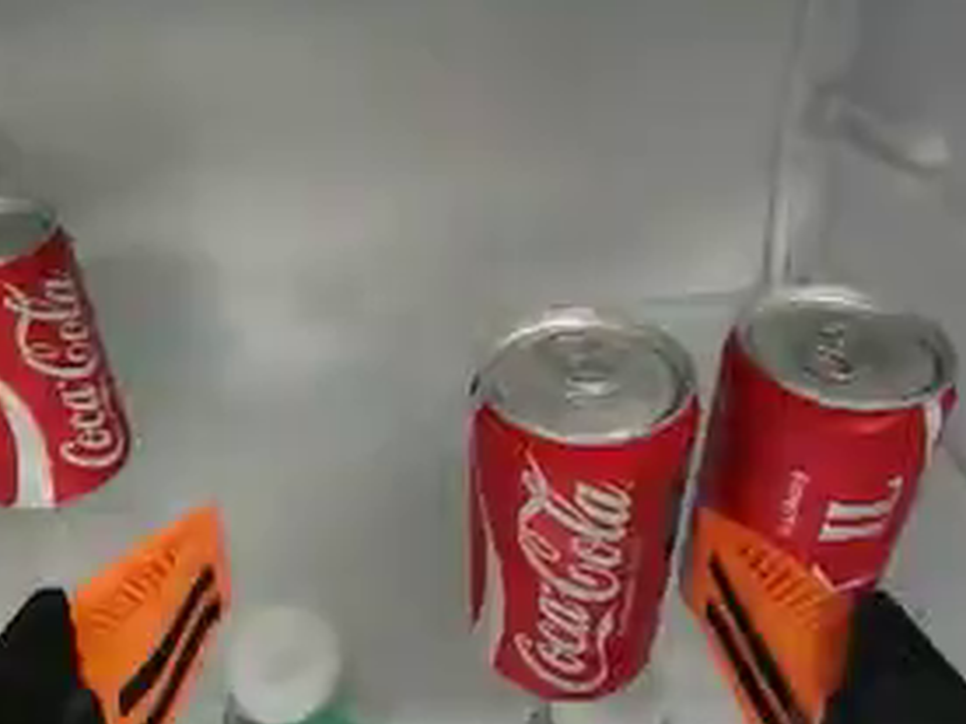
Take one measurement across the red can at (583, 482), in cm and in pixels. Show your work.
Real span ≈ 11.1 cm
Opposite edges: (578, 702), (588, 317)
Apparent span = √((588 − 578)² + (702 − 317)²) = 385 px
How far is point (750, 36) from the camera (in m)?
0.38
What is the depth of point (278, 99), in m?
0.38
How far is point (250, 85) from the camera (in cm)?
37.4
